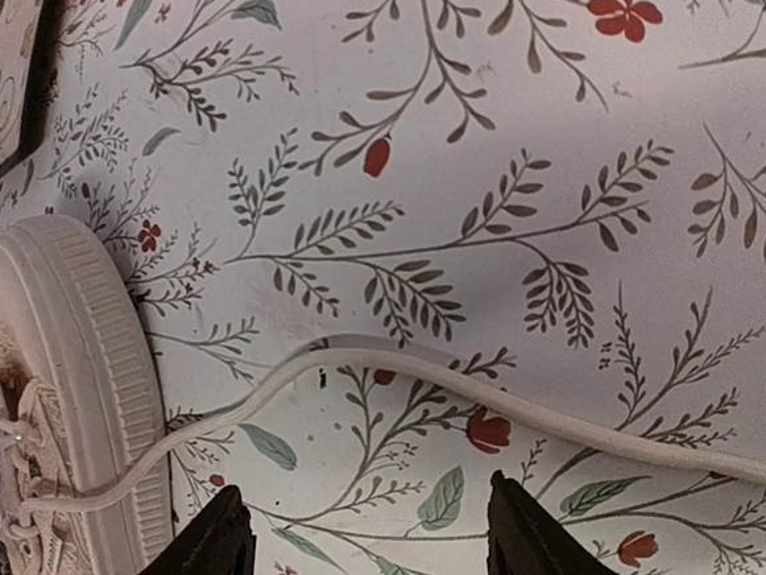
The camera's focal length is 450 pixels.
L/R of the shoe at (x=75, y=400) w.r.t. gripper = left
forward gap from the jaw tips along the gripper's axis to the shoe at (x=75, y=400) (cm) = 4.2
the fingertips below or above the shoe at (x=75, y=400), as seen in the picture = below
